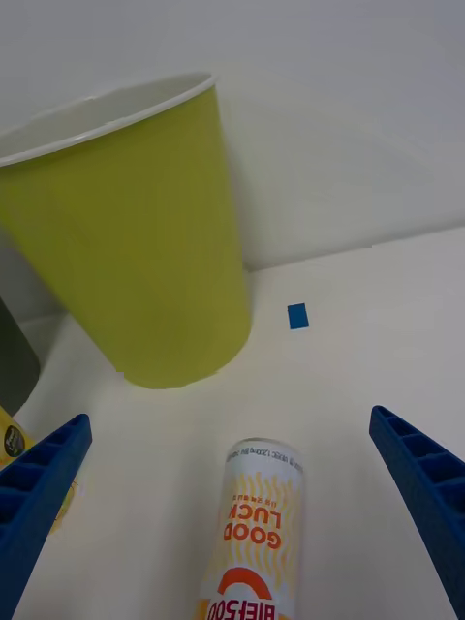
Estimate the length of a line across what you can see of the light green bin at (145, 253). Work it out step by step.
True size: about 28.4 cm
Edges: (98, 96), (144, 387)
Apparent size = sqrt((144 - 98)^2 + (387 - 96)^2) = 295 px
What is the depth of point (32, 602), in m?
0.246
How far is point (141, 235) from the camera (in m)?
0.255
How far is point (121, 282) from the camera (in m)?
0.276
